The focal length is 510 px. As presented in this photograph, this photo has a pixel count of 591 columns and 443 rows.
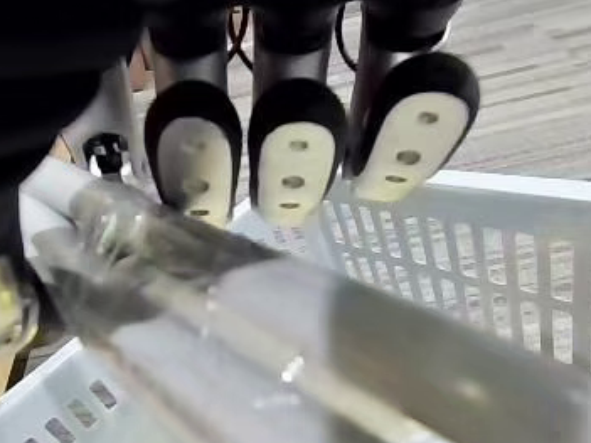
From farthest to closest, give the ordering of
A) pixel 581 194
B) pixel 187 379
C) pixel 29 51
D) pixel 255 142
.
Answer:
pixel 581 194, pixel 255 142, pixel 187 379, pixel 29 51

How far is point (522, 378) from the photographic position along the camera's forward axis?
0.066m

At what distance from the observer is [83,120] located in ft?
0.380

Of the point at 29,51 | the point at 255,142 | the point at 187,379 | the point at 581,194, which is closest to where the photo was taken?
the point at 29,51

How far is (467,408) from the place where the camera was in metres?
0.065

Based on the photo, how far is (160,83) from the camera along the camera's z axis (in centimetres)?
10.9

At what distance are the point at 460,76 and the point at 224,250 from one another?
56mm

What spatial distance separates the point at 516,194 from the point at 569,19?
1403 mm

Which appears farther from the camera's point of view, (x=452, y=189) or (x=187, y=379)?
(x=452, y=189)

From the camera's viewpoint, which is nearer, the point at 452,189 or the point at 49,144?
the point at 49,144

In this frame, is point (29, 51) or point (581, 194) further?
point (581, 194)

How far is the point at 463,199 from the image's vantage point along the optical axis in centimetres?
23.8

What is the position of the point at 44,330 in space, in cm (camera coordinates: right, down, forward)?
(-5.1, 2.2, 9.6)

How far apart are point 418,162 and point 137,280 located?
0.068 meters

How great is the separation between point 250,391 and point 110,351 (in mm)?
32

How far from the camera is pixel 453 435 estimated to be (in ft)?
0.212

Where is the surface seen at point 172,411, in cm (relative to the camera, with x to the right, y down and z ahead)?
(-2.0, 3.1, 8.0)

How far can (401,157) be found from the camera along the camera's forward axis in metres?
0.120

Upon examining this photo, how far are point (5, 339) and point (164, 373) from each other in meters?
0.034

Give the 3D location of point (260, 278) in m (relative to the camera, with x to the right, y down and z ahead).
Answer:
(-0.006, 0.009, 0.081)

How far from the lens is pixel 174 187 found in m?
0.110

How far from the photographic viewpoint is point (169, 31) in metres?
0.098

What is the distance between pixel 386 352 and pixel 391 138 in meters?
0.056
